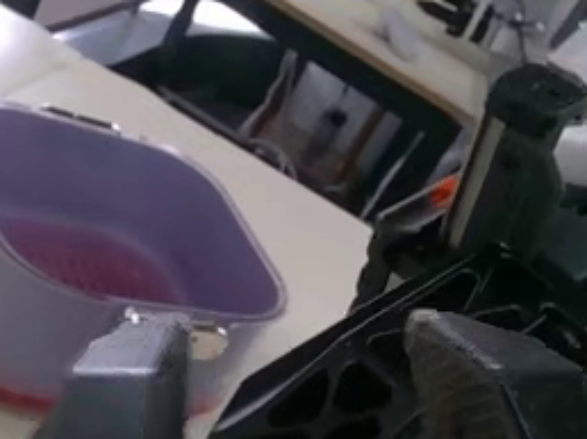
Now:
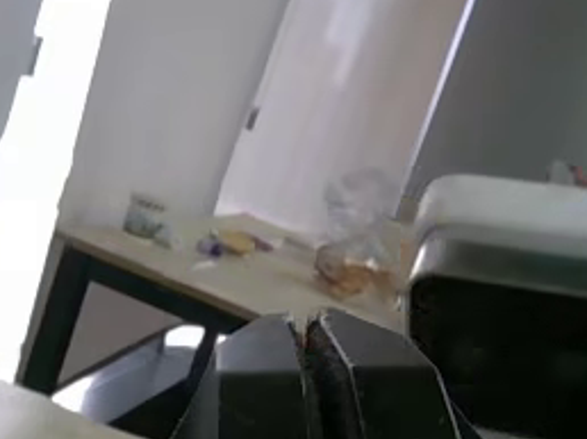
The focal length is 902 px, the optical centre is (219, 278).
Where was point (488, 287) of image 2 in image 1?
moved
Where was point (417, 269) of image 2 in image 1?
moved
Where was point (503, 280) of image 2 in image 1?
moved
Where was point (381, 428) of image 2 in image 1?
on the gripper
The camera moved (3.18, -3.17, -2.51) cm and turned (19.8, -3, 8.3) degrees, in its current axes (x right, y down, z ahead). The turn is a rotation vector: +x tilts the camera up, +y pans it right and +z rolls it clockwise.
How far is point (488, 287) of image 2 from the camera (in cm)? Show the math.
Match in image 1: it moved, so can't triangulate
Estimated depth ≈ 15.8 cm
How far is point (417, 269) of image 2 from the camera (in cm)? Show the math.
Match in image 1: it moved, so can't triangulate
Estimated depth ≈ 16.7 cm
